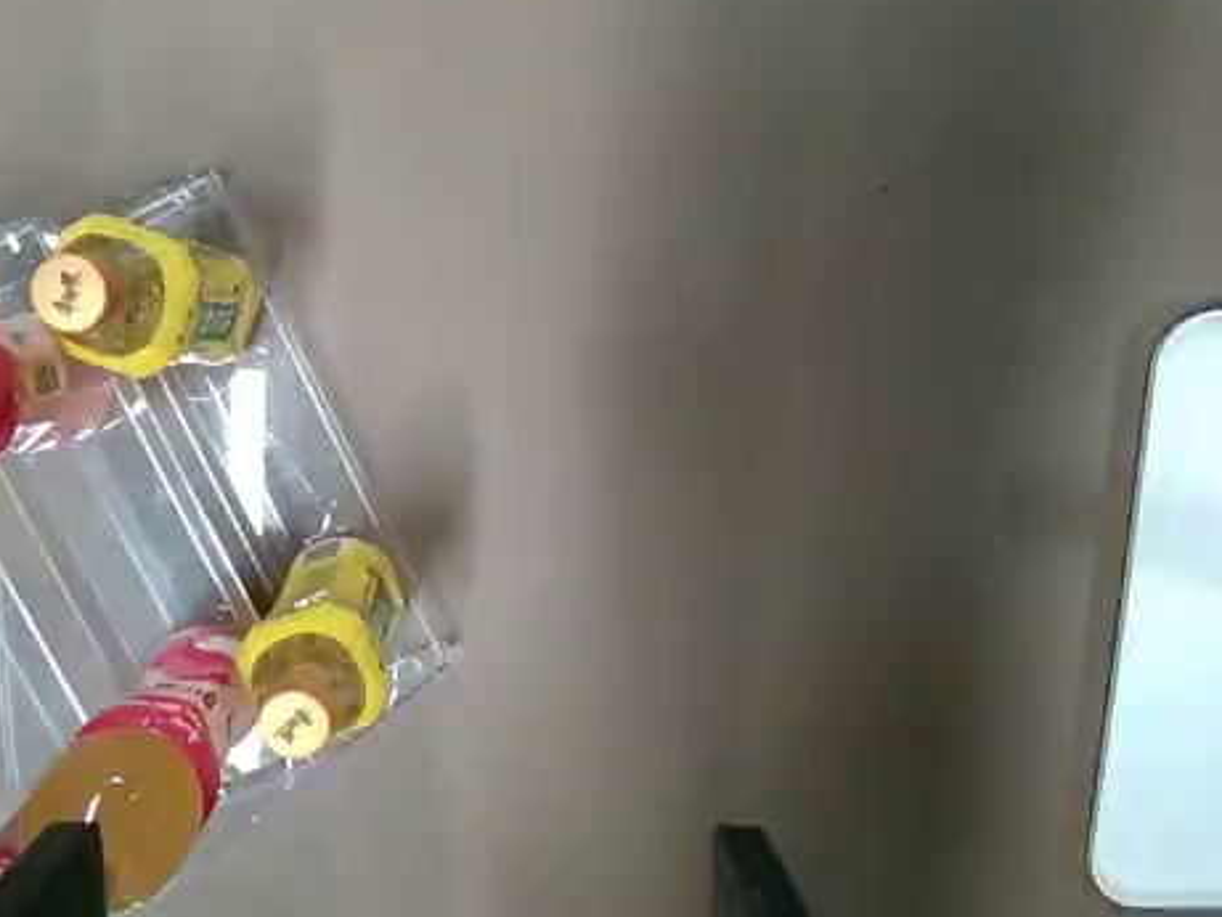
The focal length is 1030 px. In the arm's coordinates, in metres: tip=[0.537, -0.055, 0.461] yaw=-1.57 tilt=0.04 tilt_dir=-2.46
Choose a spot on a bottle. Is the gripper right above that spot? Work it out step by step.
Bottle: pixel (314, 663)
Going straight down, the gripper lands at: (450, 472)
Error right in the image ~ -0.057 m
Error up in the image ~ -0.059 m
Image right, in the arm's axes = (cos(yaw), sin(yaw)) = (cos(-1.57), sin(-1.57)) = (0.001, -1.000)
Image up, in the arm's axes = (-sin(yaw), cos(yaw)) = (1.000, 0.001)
Move = error right * image right + error up * image up = -0.057 * (0.001, -1.000) + (-0.059) * (1.000, 0.001) = (-0.059, 0.057) m
Target = tip + move = (0.537, -0.055) + (-0.059, 0.057) = (0.478, 0.002) m
Length of the move = sqrt((-0.059)**2 + 0.057**2) = 0.082 m
Lined up (within 0.02 m)? 0.082 >= 0.02, so no
